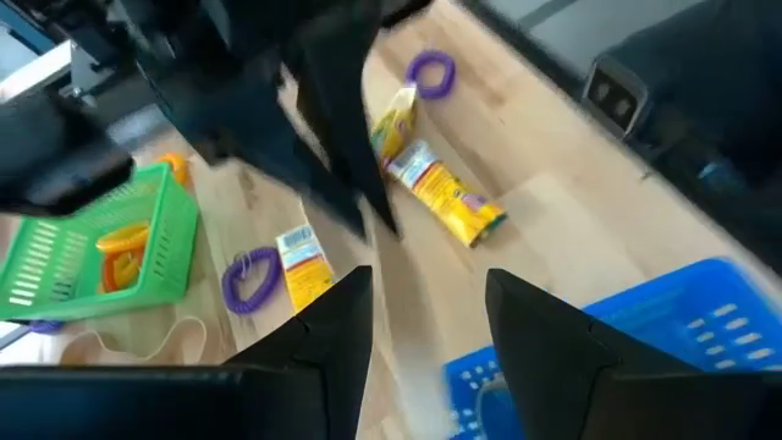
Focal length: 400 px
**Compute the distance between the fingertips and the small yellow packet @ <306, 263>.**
0.198 m.

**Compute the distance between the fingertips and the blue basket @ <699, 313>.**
0.175 m.

